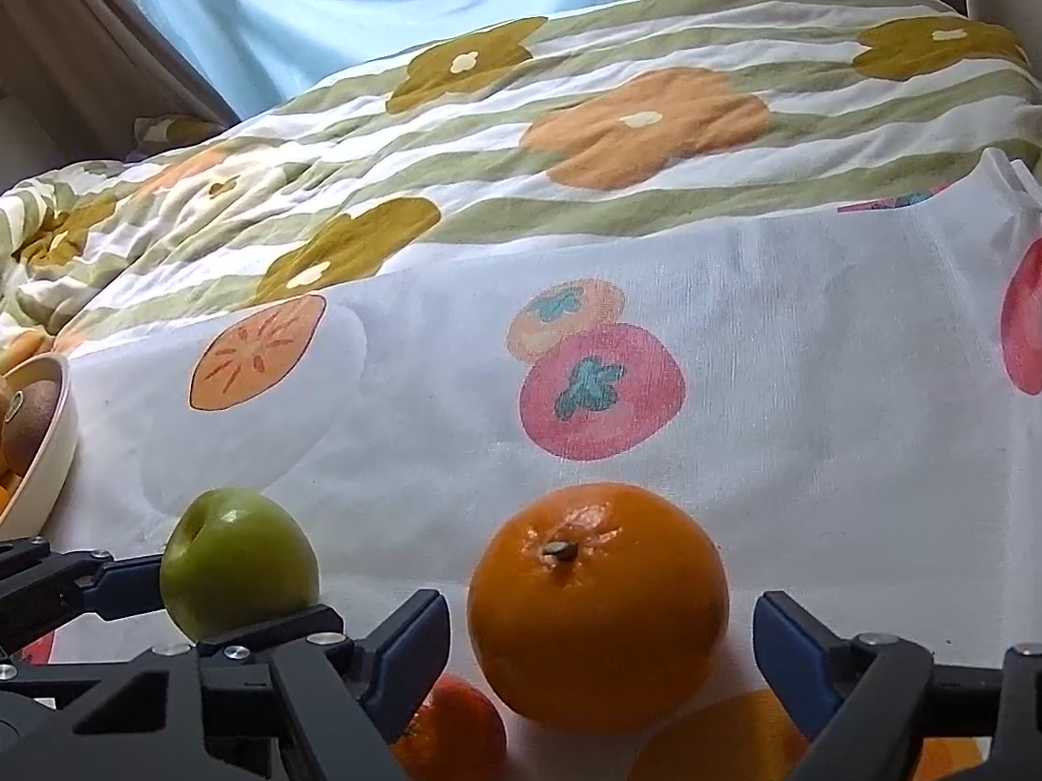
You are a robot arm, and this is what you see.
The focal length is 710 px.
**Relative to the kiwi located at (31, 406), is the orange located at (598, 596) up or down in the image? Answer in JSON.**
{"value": "down"}

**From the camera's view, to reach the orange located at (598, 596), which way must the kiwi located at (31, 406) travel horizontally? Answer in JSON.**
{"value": "right"}

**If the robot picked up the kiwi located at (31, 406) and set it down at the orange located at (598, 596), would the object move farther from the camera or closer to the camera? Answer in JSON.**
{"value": "closer"}

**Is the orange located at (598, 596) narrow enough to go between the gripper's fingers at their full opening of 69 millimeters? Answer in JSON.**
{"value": true}

